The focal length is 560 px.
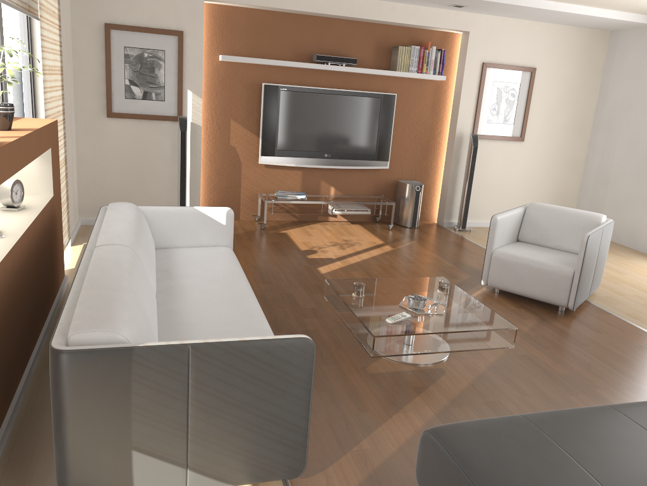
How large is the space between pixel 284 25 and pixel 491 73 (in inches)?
99.0

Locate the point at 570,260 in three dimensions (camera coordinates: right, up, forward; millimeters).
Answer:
(1975, -139, 4485)

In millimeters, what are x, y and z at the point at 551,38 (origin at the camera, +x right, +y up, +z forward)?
(2751, 2469, 6767)

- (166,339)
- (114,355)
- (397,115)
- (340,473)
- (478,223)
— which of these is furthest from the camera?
(478,223)

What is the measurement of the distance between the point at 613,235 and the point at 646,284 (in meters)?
1.79

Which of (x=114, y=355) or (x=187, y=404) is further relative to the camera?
(x=187, y=404)

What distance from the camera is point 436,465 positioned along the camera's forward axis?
6.77 feet

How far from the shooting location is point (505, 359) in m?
3.52

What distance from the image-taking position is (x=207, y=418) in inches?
80.1

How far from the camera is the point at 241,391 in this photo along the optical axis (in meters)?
2.04

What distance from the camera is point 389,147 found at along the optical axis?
265 inches

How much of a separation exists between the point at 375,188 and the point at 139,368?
529 cm

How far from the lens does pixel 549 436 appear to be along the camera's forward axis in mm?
2114

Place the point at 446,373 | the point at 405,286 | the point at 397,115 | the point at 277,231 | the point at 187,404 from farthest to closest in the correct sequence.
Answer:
the point at 397,115 > the point at 277,231 > the point at 405,286 > the point at 446,373 > the point at 187,404

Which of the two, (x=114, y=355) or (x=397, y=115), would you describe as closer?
(x=114, y=355)

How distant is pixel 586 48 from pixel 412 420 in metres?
6.01

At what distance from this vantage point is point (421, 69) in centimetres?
649

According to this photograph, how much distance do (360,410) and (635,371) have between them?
6.19 ft

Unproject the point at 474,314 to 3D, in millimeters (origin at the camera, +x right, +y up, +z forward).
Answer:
(917, -434, 3395)

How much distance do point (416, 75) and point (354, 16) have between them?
100cm

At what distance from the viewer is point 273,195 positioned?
637cm

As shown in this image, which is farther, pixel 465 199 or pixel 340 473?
pixel 465 199

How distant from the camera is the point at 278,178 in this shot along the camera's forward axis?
6.54 metres
